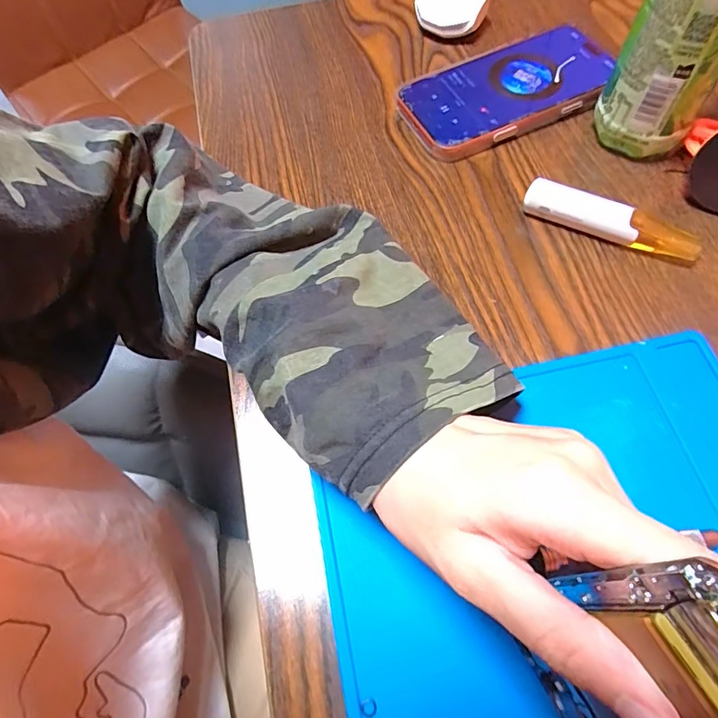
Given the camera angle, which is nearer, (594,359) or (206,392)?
(594,359)

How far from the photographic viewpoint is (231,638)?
16.42 inches

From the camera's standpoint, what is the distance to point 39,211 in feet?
0.632

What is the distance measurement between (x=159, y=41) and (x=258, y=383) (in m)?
1.107

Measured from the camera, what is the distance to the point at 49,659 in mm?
255

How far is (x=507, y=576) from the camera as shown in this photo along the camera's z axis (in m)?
0.134

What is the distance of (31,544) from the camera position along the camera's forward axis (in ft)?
0.657

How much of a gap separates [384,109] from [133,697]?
1.471ft

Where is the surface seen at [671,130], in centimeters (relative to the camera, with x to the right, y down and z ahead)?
(20.3, -14.9, 29.9)

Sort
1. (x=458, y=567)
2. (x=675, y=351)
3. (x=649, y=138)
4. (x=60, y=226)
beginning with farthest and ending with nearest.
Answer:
(x=649, y=138) > (x=675, y=351) > (x=60, y=226) > (x=458, y=567)

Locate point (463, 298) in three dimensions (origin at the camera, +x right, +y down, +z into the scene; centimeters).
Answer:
(6.4, -3.8, 28.5)

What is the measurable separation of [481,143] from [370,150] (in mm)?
80

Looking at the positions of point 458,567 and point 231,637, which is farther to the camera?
point 231,637

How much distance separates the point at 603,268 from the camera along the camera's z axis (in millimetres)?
286

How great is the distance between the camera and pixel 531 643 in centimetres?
12.6

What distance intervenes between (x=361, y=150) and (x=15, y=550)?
31.2 cm

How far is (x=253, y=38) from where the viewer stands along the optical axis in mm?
402

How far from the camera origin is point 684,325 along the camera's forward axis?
26.7 centimetres

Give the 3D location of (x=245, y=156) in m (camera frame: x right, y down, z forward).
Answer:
(-0.084, -0.151, 0.344)

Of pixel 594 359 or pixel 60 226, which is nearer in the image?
pixel 60 226

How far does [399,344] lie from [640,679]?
0.142 meters

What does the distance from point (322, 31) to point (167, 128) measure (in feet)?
0.709

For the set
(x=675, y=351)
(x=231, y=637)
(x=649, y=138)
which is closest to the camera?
(x=675, y=351)
